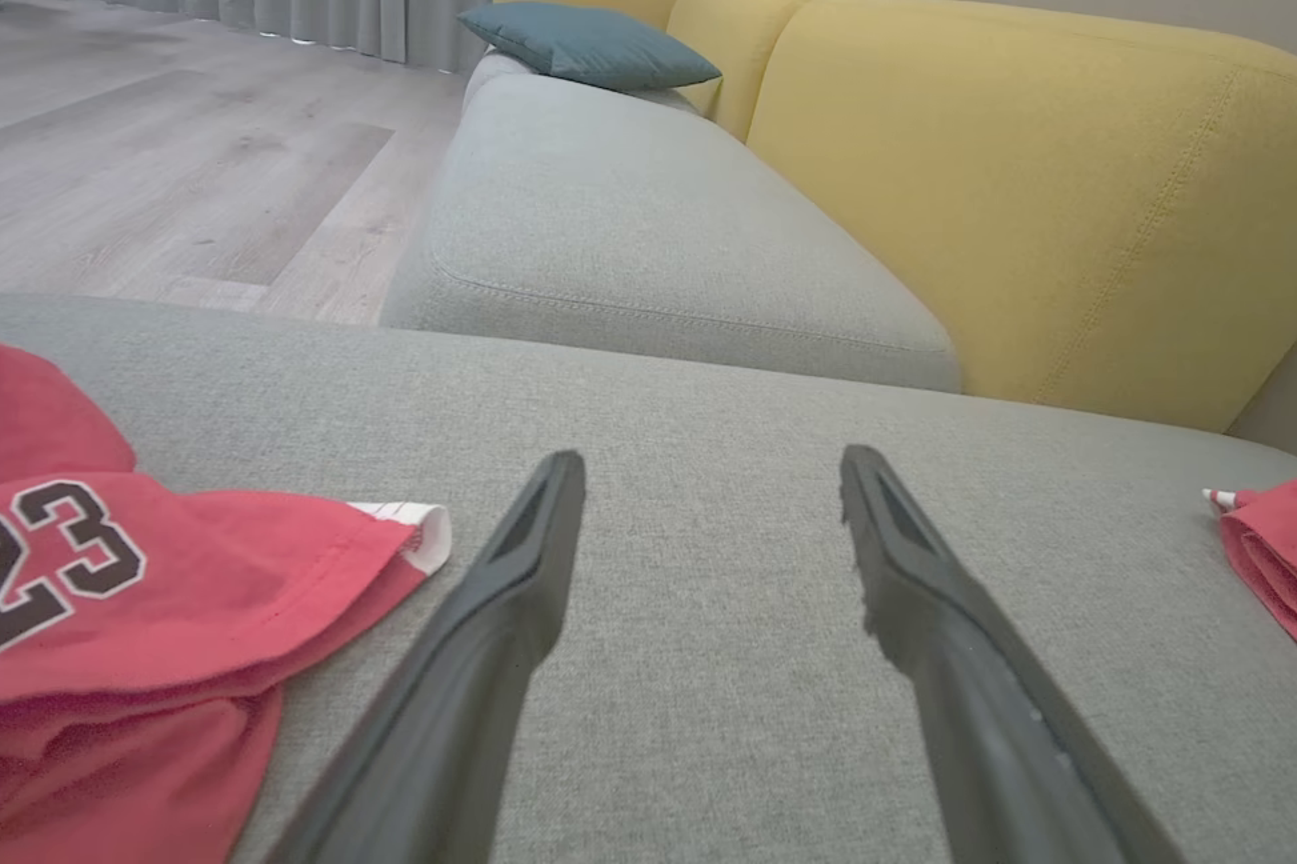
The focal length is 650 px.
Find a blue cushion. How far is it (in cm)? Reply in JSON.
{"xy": [580, 46], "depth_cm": 143.3}
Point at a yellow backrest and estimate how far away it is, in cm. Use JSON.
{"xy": [1055, 186], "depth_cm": 64.8}
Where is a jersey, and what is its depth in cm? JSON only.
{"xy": [55, 626], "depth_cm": 13.7}
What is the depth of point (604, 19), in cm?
162.0
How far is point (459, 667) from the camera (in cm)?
6.8
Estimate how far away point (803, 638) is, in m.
0.225
